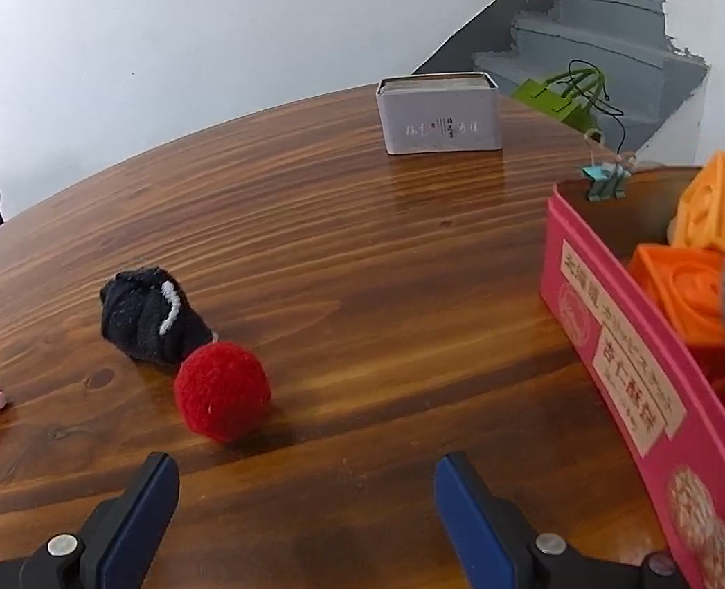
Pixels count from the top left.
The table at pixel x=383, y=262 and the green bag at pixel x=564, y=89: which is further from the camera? The green bag.
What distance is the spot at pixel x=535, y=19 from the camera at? 146.7 cm.
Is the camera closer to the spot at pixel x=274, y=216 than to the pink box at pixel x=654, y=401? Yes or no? No.
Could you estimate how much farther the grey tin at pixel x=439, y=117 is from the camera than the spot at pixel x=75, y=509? 20.0 cm.
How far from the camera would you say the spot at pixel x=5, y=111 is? 132.3 cm.
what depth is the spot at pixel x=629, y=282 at 12.2 cm.
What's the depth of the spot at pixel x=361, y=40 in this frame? 153.2 cm.
